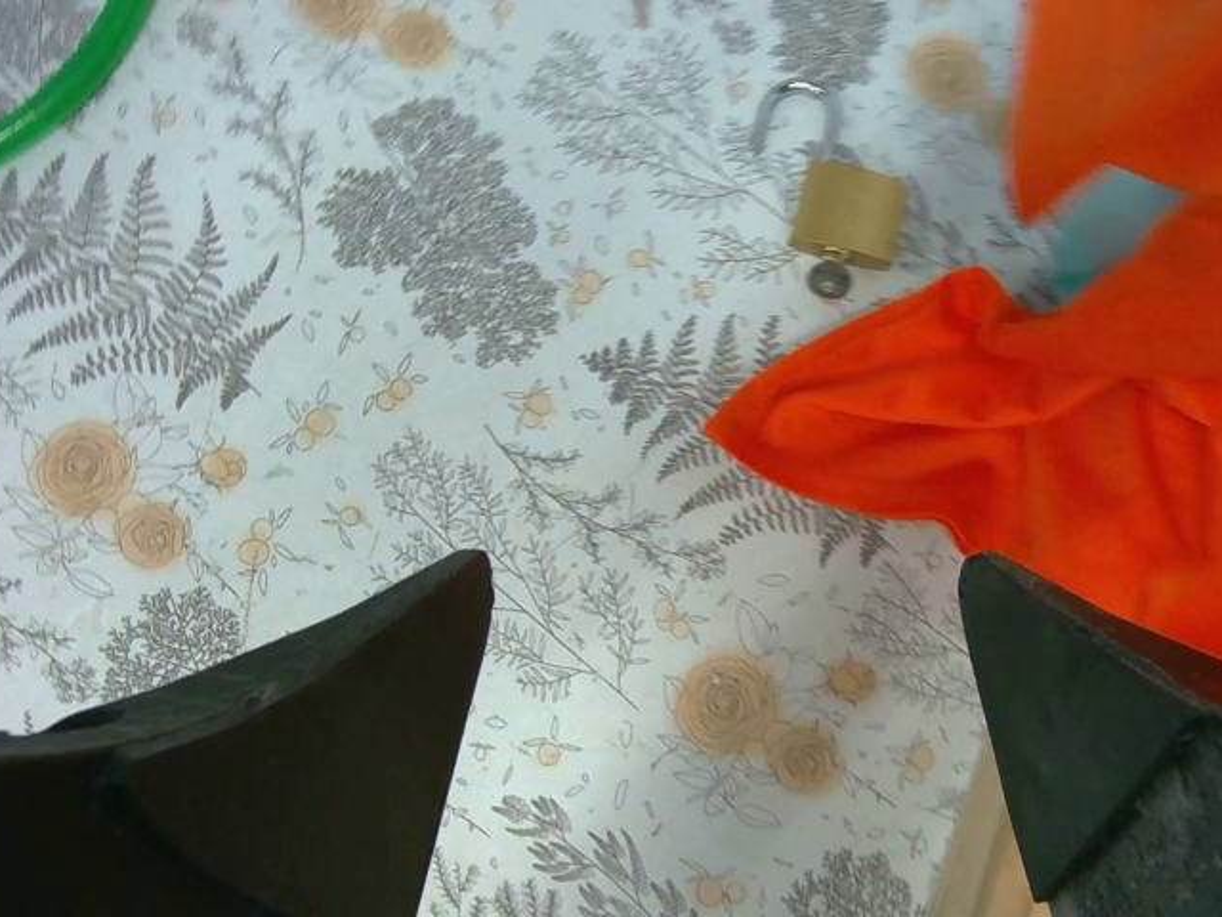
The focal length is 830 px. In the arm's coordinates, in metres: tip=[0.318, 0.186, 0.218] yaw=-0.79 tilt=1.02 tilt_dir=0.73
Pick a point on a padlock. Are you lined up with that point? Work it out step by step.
Padlock: pixel (854, 199)
Where the gripper would land if lowered vertically: (693, 578)
Gap right in the image ≈ 0.072 m
Gap up in the image ≈ 0.168 m
Image right, in the arm's axes = (cos(yaw), sin(yaw)) = (cos(-0.79), sin(-0.79)) = (0.704, -0.710)
Image up, in the arm's axes = (-sin(yaw), cos(yaw)) = (0.710, 0.704)
Move = gap right · image right + gap up · image up = 0.072 · (0.704, -0.710) + 0.168 · (0.710, 0.704) = (0.170, 0.067) m
Goal = tip + move = (0.318, 0.186) + (0.170, 0.067) = (0.488, 0.253) m
Distance to move = √(0.170² + 0.067²) = 0.183 m
Lined up (within 0.02 m)? 0.183 ≥ 0.02, so no
